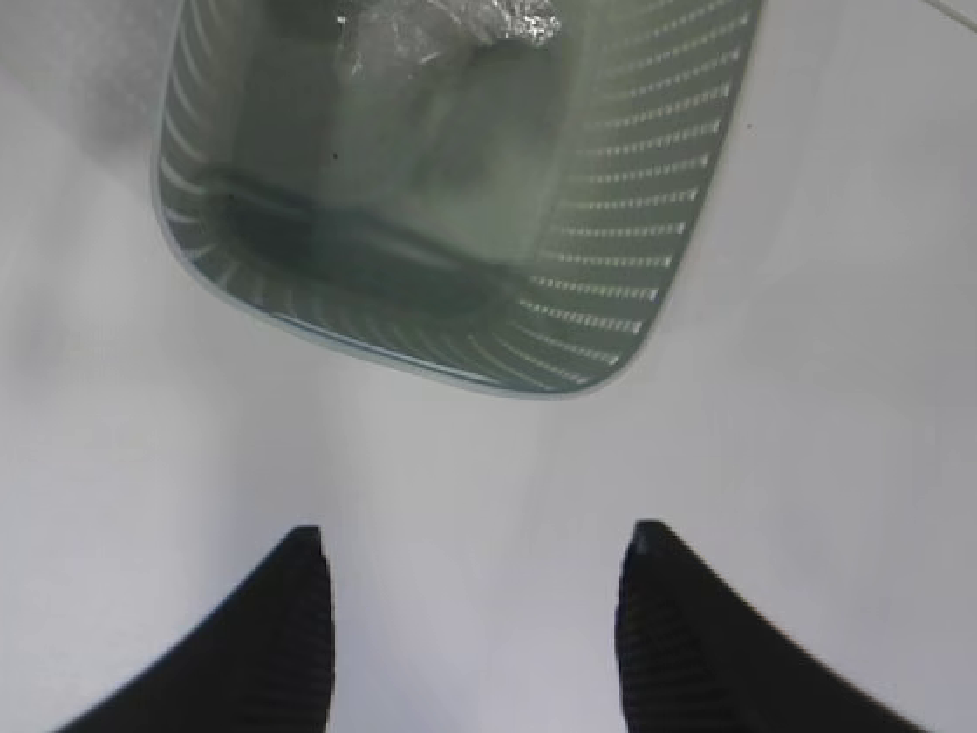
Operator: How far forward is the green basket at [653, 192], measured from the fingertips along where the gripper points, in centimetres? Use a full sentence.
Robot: Projected onto the approach axis, the distance from the fingertips to the green basket at [653, 192] comes to 18.4 cm.
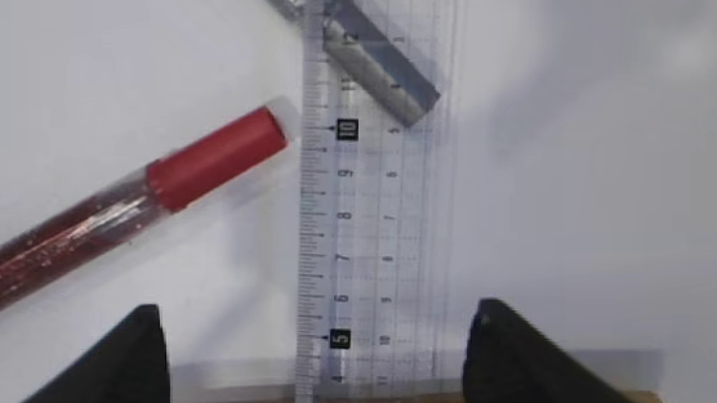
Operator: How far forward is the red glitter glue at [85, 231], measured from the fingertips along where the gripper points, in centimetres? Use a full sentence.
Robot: Projected onto the approach axis, the distance from the fingertips to the red glitter glue at [85, 231] comes to 3.7 cm.
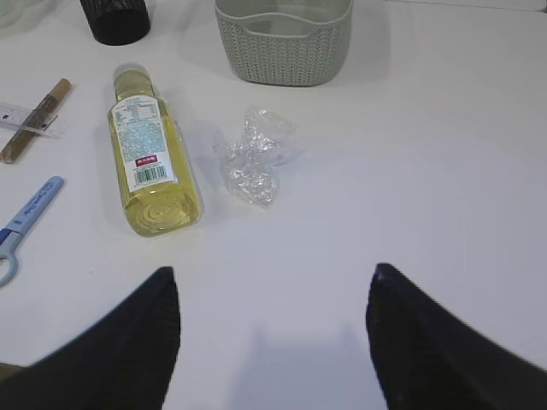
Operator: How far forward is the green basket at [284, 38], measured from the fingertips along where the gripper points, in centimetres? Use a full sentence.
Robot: Projected onto the approach axis, the distance from the fingertips to the green basket at [284, 38] comes to 37.0 cm.
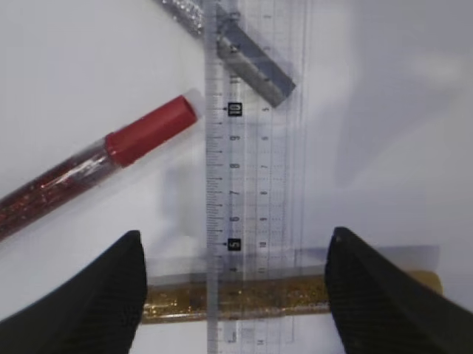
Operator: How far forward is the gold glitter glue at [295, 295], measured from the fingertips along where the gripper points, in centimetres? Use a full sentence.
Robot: Projected onto the approach axis, the distance from the fingertips to the gold glitter glue at [295, 295] comes to 0.8 cm.
